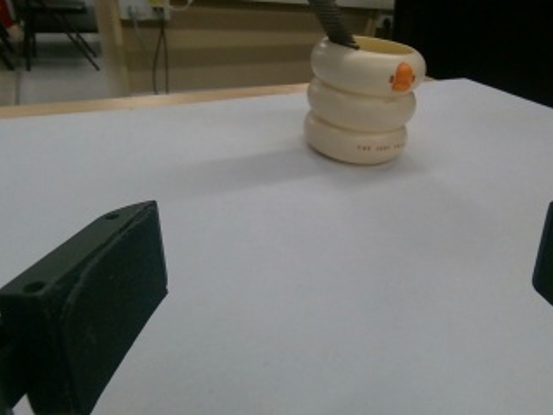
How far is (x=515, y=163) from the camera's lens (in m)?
0.38

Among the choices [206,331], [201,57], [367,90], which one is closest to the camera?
[206,331]

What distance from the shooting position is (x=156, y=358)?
0.586 feet

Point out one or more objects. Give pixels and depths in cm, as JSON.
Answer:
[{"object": "cream ribbed holder", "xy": [365, 102], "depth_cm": 31.3}, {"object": "dark comb", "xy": [332, 21], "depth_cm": 30.0}]

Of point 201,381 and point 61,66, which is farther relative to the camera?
point 61,66

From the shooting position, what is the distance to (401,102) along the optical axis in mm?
318

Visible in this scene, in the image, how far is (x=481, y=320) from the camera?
0.20 m

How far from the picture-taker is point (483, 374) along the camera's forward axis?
176 mm

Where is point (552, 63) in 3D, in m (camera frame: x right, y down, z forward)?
(0.865, -0.454, 1.096)

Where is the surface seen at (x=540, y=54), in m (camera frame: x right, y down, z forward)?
(0.841, -0.489, 1.119)

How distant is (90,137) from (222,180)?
146 millimetres

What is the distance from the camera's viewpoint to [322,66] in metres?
0.32

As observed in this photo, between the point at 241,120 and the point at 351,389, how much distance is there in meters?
0.33

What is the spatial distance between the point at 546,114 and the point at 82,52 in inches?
142.45

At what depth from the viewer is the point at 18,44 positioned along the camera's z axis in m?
3.36

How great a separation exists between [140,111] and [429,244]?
335 millimetres

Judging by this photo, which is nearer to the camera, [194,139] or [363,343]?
[363,343]

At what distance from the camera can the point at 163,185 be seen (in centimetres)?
30.5
